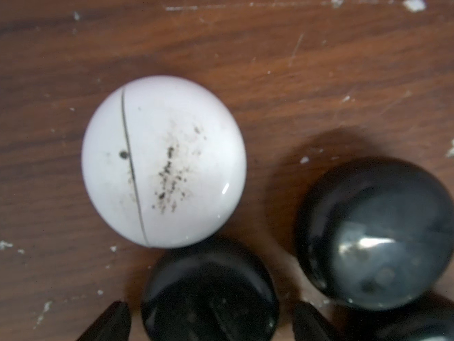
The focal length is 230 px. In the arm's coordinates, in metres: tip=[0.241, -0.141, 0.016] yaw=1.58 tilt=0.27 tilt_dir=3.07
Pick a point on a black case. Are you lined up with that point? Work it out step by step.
Black case: pixel (209, 295)
Spot straight below the gripper: (208, 302)
Gap right in the picture ≈ 0.000 m
Gap up in the picture ≈ 0.017 m
Picture right, in the arm's axes = (cos(yaw), sin(yaw)) = (cos(1.58), sin(1.58)) = (-0.009, 1.000)
Picture up, in the arm's axes = (-sin(yaw), cos(yaw)) = (-1.000, -0.009)
Move = gap right × picture right + gap up × picture up = 0.000 × (-0.009, 1.000) + 0.017 × (-1.000, -0.009) = (-0.017, 0.000) m
Target = tip + move = (0.241, -0.141) + (-0.017, 0.000) = (0.224, -0.141) m
Length of the move = √((-0.017)² + 0.000²) = 0.017 m
Lined up (within 0.02 m)? 0.017 < 0.02, so yes
